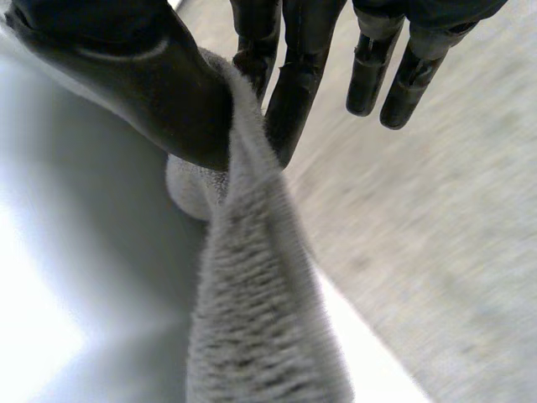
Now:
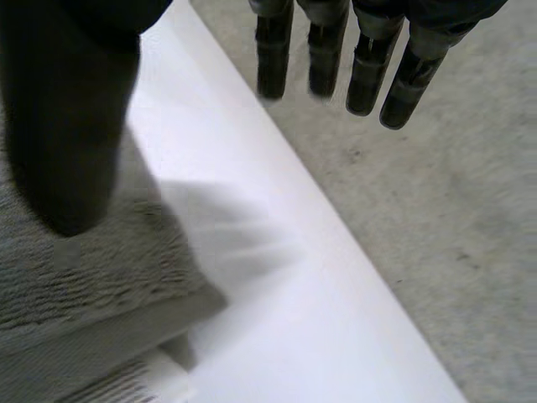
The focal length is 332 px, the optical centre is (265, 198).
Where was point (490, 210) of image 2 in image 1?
[483, 306]
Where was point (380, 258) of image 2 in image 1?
[398, 352]
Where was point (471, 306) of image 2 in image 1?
[485, 392]
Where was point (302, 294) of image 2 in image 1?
out of view
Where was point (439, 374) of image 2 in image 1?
out of view
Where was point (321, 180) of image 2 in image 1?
[337, 285]
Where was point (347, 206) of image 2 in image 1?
[363, 307]
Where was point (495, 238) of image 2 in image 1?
[492, 330]
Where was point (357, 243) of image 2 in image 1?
[376, 340]
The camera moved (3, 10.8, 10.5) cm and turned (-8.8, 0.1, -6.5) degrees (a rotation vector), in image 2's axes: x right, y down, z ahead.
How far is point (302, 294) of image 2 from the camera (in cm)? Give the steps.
Match in image 1: out of view, so can't triangulate
Estimated depth ≈ 34.9 cm
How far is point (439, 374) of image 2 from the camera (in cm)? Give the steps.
Match in image 1: out of view, so can't triangulate
Estimated depth ≈ 42.3 cm
